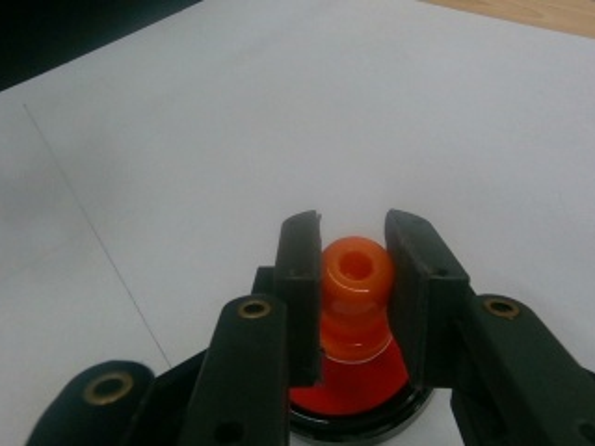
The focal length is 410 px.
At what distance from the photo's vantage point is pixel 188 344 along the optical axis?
160 millimetres

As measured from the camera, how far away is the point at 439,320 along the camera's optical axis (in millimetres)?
73

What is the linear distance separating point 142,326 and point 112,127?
17.2 centimetres

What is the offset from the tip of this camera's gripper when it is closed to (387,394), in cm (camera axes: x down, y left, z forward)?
(4.5, -1.3, 0.7)

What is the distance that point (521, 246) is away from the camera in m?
0.156

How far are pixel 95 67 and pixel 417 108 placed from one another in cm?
28.8

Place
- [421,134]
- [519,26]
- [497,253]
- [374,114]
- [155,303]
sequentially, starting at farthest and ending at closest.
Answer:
1. [519,26]
2. [374,114]
3. [421,134]
4. [155,303]
5. [497,253]

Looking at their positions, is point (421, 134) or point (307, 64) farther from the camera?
point (307, 64)

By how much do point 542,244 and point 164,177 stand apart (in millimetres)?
194

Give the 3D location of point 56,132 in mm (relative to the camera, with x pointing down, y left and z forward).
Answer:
(-65, 172, 297)

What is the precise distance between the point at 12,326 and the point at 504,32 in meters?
0.331

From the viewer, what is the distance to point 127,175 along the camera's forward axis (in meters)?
0.245

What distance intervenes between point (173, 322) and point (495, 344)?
0.450ft

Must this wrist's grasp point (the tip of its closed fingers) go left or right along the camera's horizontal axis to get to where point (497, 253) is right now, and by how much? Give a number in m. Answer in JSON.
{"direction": "right", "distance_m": 0.065}

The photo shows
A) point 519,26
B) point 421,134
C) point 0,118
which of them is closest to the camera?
point 421,134

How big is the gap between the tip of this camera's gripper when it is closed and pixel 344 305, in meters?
0.024

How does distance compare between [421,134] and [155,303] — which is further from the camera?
[421,134]

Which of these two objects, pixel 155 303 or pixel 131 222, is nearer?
pixel 155 303

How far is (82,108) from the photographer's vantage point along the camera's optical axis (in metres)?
0.314

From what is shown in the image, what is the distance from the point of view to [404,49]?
276mm

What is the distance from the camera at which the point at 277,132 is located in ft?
0.792

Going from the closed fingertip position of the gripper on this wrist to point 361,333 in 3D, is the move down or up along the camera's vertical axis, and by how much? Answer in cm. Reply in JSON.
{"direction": "down", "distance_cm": 2.0}

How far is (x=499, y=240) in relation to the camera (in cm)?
15.9

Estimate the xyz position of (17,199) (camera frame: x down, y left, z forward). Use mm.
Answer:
(-14, 169, 252)

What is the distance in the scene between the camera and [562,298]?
5.45 inches

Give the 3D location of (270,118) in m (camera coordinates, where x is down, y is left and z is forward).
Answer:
(-0.065, 0.016, 0.253)

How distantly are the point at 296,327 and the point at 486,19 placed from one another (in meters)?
0.298
